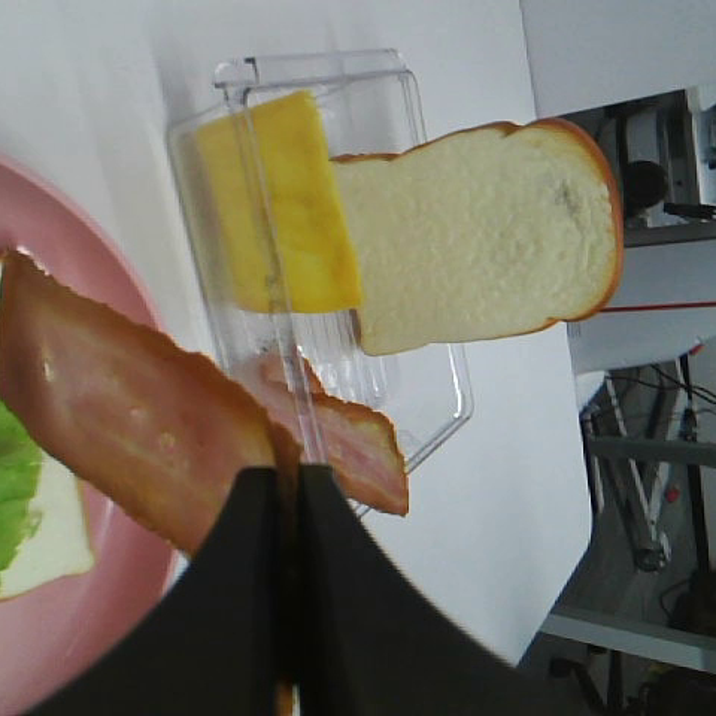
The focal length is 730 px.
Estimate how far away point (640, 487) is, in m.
3.44
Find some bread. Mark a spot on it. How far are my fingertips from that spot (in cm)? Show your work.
Where the fingertips would meet: pixel (277, 519), depth ≈ 12.1 cm
Bread: pixel (487, 230), depth ≈ 34.8 cm
Forward = object depth − fingertip depth = 34.8 − 12.1 = 22.7 cm
Right of the fingertips ≈ 9.9 cm
Down from the fingertips ≈ -7.7 cm
Total distance = √(forward² + right² + down²) = √(22.7² + 9.9² + (-7.7)²) = 25.9 cm
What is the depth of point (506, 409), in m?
0.56
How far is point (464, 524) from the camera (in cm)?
50.3
